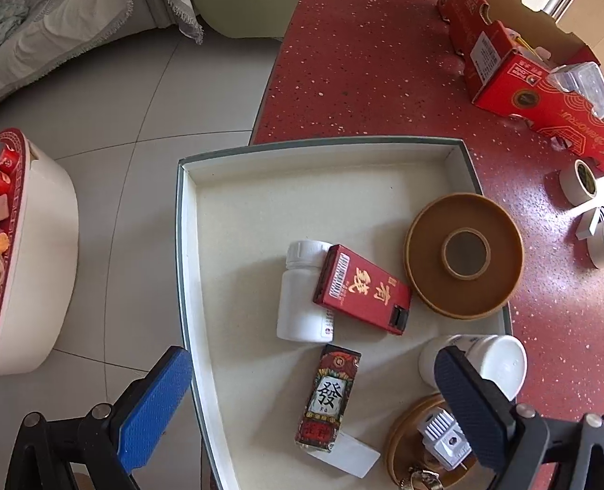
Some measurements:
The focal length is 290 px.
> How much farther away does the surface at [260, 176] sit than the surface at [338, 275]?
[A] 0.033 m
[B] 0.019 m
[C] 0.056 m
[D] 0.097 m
C
